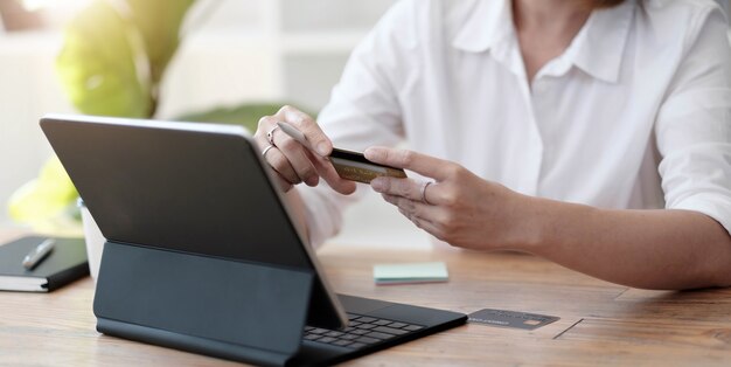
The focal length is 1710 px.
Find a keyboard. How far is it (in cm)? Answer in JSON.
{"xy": [360, 332], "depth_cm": 158.3}
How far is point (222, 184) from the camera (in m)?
1.47
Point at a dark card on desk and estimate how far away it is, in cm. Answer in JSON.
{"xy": [510, 319], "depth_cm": 163.1}
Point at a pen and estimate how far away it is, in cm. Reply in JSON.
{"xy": [296, 134], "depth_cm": 164.5}
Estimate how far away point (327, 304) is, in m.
1.49
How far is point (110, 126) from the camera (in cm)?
150.8
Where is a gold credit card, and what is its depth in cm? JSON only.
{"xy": [361, 167], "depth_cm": 161.3}
